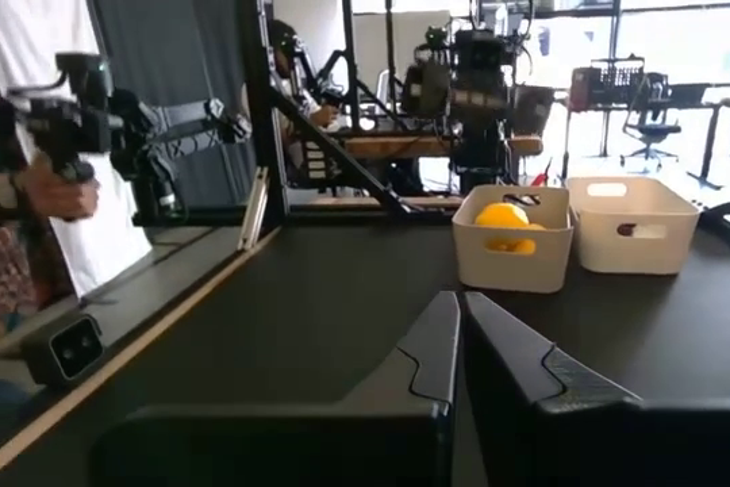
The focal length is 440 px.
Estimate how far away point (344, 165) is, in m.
0.77
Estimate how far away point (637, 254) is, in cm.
54.4
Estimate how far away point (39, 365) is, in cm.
37.1
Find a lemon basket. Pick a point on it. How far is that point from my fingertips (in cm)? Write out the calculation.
Where the fingertips would meet: pixel (468, 319), depth ≈ 10.9 cm
Lemon basket: pixel (514, 259), depth ≈ 51.4 cm
Forward = object depth − fingertip depth = 51.4 − 10.9 = 40.5 cm
Right of the fingertips ≈ 9.3 cm
Down from the fingertips ≈ -0.2 cm
Straight-line distance = √(forward² + right² + down²) = √(40.5² + 9.3² + (-0.2)²) = 41.6 cm
